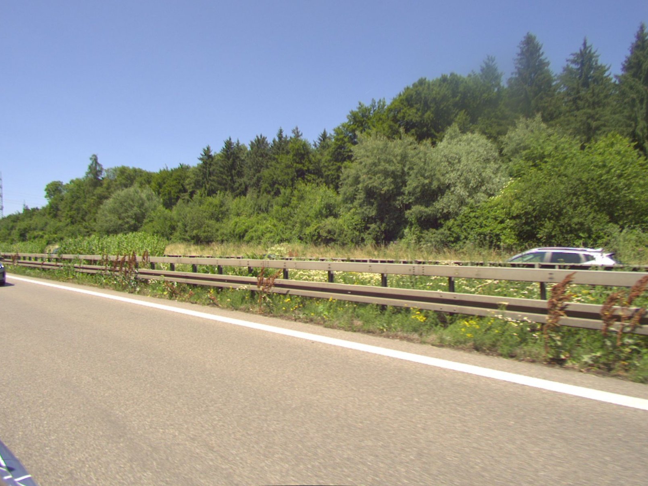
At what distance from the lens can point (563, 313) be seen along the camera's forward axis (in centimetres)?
537

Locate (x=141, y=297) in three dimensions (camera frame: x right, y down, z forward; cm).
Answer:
(-544, 156, 1183)

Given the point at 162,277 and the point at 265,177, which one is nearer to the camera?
the point at 162,277

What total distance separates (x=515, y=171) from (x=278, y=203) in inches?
1374

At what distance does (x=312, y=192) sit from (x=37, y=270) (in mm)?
35183

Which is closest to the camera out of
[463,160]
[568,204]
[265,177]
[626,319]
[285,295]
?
[626,319]

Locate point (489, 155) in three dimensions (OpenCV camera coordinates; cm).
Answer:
(1530, -788, 3787)

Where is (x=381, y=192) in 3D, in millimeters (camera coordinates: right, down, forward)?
(5299, -4489, 37385)

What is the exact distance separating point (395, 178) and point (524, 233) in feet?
39.0

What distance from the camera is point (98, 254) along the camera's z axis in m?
16.7

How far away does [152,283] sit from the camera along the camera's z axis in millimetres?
13617

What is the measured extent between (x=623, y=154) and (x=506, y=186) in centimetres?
824

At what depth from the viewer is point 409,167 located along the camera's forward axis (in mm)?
39451

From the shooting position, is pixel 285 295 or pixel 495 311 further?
pixel 285 295

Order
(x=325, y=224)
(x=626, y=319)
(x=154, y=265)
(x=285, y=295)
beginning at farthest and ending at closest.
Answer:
(x=325, y=224) → (x=154, y=265) → (x=285, y=295) → (x=626, y=319)

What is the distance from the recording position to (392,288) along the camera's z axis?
8.21m

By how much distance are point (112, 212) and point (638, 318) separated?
3422 inches

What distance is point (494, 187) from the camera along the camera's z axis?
36042 millimetres

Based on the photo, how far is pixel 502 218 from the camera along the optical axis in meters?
32.9

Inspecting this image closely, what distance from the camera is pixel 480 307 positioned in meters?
6.03

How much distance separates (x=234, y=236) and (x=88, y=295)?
4363cm

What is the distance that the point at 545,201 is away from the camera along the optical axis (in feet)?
100

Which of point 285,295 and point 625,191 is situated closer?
point 285,295
